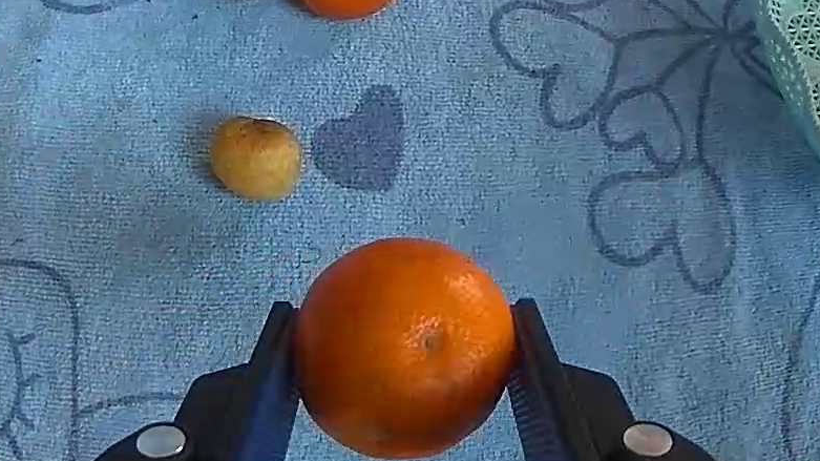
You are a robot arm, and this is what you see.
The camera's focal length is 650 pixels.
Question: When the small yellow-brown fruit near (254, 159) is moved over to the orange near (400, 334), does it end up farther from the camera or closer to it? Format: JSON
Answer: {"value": "closer"}

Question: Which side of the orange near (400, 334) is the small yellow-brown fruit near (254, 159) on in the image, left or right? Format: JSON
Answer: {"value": "left"}

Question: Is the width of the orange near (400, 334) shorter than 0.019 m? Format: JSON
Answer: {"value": false}

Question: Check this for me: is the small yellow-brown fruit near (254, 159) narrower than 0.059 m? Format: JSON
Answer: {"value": true}

